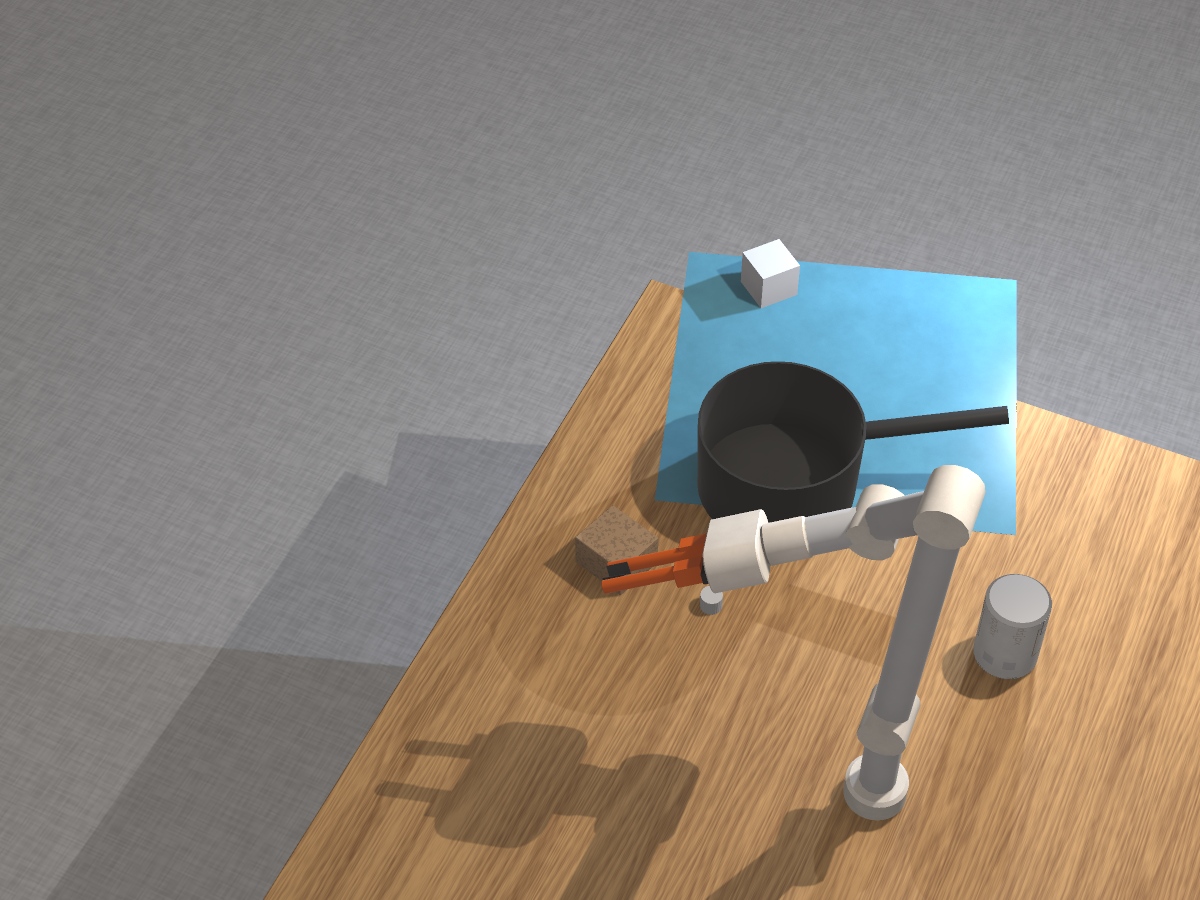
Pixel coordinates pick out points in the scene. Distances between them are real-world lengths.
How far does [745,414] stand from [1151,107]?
1903 mm

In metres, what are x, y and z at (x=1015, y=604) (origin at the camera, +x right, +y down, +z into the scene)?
(0.462, 0.172, 2.371)

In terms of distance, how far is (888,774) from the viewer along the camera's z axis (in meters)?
2.273

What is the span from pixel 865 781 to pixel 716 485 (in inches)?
16.39

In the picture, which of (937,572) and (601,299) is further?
(601,299)

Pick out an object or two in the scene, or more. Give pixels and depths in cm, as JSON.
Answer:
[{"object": "cap", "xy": [710, 601], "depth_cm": 248.3}, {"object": "box", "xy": [612, 542], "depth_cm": 250.2}]

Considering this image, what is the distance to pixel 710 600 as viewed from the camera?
2484 mm

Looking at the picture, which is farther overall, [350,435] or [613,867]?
[350,435]

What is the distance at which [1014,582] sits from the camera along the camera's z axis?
7.840ft

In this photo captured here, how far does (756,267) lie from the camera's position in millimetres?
2781

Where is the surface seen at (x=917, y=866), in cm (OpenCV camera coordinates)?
(34.0, 44.7, 228.7)

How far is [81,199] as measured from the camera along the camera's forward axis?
13.278ft

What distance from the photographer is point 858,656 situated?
2.459m

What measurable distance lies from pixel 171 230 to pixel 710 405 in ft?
5.676

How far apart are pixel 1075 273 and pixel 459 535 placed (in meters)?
1.258

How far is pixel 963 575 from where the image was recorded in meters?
2.532

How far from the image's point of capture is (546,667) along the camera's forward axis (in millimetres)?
2451

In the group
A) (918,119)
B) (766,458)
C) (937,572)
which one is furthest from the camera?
(918,119)
